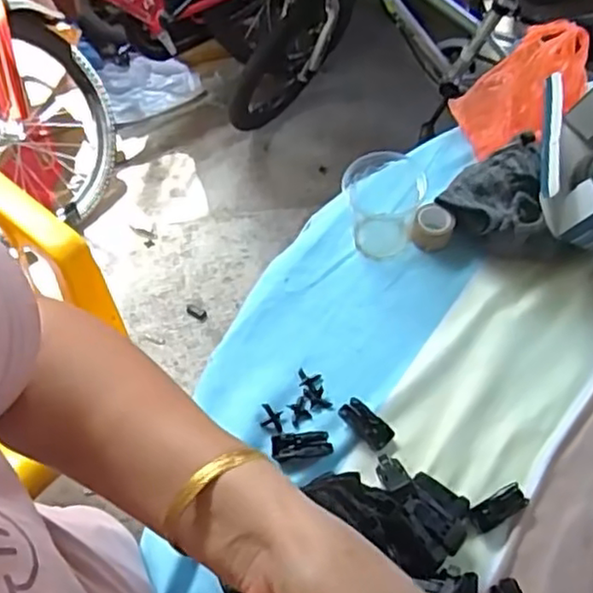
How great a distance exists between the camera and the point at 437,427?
0.550 meters

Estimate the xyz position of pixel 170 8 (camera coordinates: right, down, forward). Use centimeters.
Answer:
(-32.7, -73.4, 184.9)

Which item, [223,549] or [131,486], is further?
[131,486]

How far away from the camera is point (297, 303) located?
62.9 cm

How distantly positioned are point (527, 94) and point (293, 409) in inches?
16.36

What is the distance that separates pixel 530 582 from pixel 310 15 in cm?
147.4

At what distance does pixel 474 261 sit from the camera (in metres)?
0.640

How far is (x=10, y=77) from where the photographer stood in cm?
171.9

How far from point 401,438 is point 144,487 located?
296 millimetres

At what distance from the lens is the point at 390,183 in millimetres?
708

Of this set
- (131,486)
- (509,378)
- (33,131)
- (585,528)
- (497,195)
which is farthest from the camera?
(33,131)

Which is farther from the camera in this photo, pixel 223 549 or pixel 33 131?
pixel 33 131

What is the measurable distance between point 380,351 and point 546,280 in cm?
16.9

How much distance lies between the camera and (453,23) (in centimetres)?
162.5

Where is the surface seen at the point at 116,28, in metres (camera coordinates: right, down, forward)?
(-0.546, -0.801, 2.157)

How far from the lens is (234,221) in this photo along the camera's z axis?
1802 millimetres

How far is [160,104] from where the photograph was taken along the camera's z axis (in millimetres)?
2090

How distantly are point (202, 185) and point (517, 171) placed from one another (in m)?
1.326

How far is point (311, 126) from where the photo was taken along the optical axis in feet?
6.481

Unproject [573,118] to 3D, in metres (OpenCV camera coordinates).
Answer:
(0.261, -0.165, 0.666)

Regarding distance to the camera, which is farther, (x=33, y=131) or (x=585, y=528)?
(x=33, y=131)

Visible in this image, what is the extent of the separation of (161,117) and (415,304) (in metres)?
1.590

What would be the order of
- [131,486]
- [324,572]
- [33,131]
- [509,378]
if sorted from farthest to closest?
1. [33,131]
2. [509,378]
3. [131,486]
4. [324,572]
